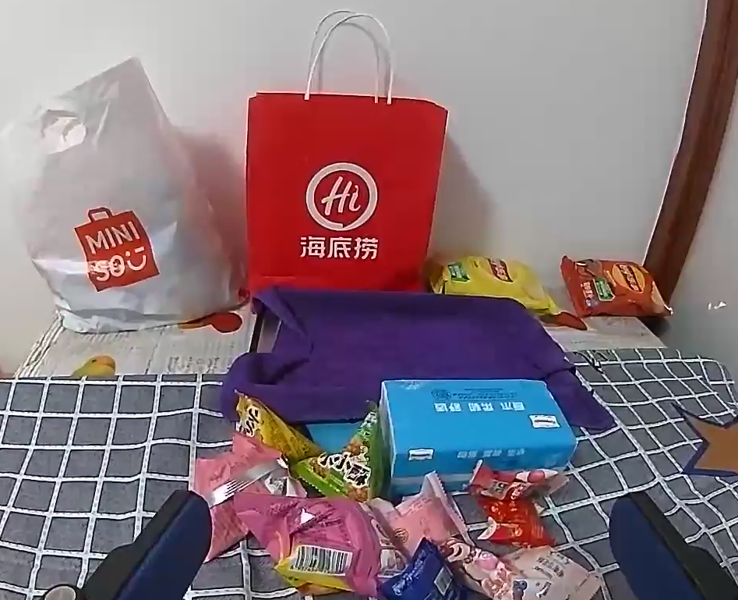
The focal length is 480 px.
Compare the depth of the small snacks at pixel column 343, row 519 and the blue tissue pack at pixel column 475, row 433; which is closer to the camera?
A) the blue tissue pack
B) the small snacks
B) the small snacks
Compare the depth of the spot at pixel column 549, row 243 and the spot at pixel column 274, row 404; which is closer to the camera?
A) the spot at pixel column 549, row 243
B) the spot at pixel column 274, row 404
B) the spot at pixel column 274, row 404
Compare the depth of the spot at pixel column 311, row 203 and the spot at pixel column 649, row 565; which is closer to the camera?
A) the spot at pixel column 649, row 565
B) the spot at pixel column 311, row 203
A) the spot at pixel column 649, row 565
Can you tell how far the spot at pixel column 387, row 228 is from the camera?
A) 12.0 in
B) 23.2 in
B) 23.2 in
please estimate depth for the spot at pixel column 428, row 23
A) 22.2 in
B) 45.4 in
A) 22.2 in
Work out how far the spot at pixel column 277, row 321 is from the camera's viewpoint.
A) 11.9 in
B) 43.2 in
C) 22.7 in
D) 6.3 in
C) 22.7 in
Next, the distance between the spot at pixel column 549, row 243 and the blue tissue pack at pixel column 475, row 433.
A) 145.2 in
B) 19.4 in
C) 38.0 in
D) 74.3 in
B) 19.4 in
